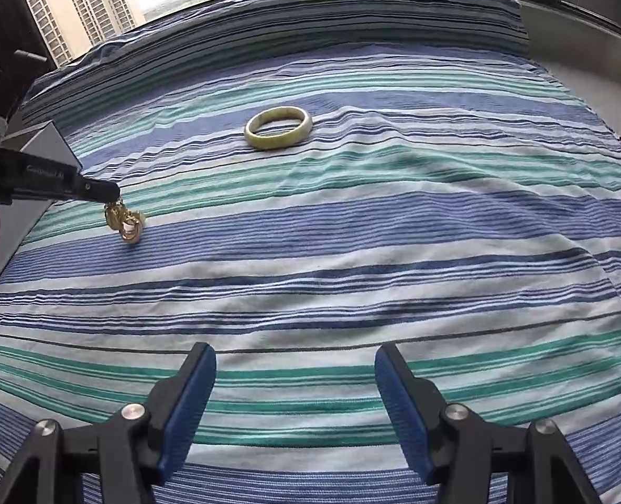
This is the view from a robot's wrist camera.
Could you estimate how far the gold jewelry seen at [124, 220] is from the camera?
0.253 m

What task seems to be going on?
Robot grippers seem to be picking up or placing small items on a cloth-covered surface.

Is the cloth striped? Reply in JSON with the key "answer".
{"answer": "yes"}

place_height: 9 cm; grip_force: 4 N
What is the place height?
The place height is 9 cm.

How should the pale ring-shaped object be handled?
Grip it gently by its rim and avoid dropping it, in case it is brittle.

Estimate the distance that separates pixel [253, 12] and the gold jewelry seen at [124, 220].
0.455 m

